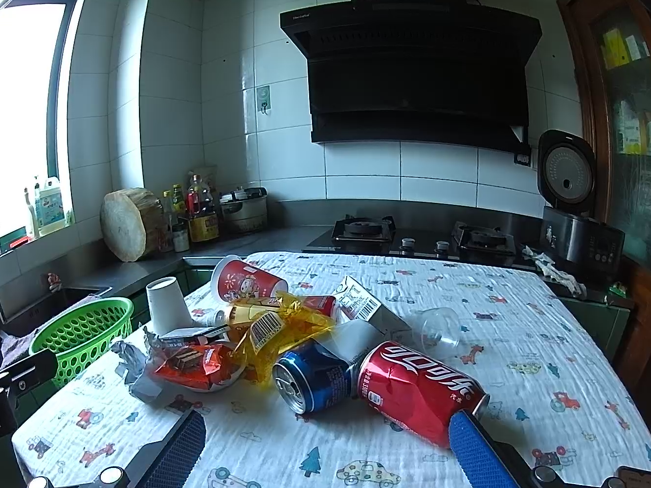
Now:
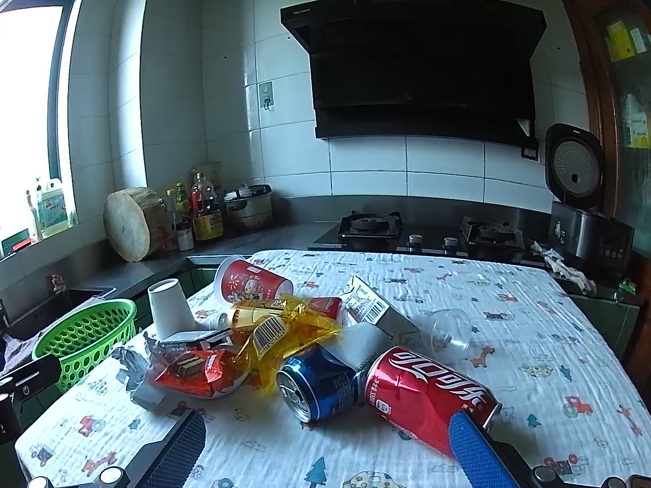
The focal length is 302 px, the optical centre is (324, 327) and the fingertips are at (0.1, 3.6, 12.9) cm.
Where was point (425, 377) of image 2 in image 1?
[415, 369]
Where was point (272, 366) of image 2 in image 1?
[268, 360]
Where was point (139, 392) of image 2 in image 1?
[137, 386]
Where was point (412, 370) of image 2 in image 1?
[402, 362]
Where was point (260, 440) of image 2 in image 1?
[256, 431]
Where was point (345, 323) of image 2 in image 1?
[339, 320]
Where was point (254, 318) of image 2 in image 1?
[250, 314]
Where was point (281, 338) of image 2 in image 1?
[277, 333]
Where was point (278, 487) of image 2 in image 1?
[273, 475]
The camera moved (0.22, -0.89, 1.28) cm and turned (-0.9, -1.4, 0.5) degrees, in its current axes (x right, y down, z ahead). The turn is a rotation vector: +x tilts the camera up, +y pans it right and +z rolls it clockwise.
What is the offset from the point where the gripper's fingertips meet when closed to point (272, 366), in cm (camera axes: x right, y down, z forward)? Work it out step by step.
Same point in image 1: (268, 360)
Lens distortion: small
With the camera's turn undone = (268, 360) rotated by (0.9, 1.4, -0.5) degrees = (276, 356)
Shift in y = 356 − 366 = -10 px
Pixels from centre = 356 − 327 = 29 px
Depth = (focal length × move down − pixels from centre × move ahead) ÷ shift = (302 × (-0.89) − 29 × 1.28) ÷ (-10) = (-268.78 − 37.12) ÷ (-10) = -305.9 ÷ (-10) = 30.6 cm
Right of the camera = (x − centre x) × depth ÷ focal length = (272 − 324) × 30.6 ÷ 302 = -5.3 cm
Down from the camera = (y − centre y) × depth ÷ focal length = (366 − 327) × 30.6 ÷ 302 = 4.0 cm
Offset = (right, down, depth) − fingertips = (-5.3, 4.0, 30.6) − (0.1, 3.6, 12.9) = (-5.4, 0.4, 17.7) cm
Between the fingers? no
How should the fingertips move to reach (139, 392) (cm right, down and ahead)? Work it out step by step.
Same point in image 1: (137, 386)
Lens distortion: too large to triangulate
Depth ≈ 27.7 cm
Right of the camera ≈ -20.1 cm
Down from the camera ≈ 7.1 cm
Offset = (right, down, depth) − fingertips = (-20.1, 7.1, 27.7) − (0.1, 3.6, 12.9) = (-20.2, 3.5, 14.8) cm
Between the fingers? no
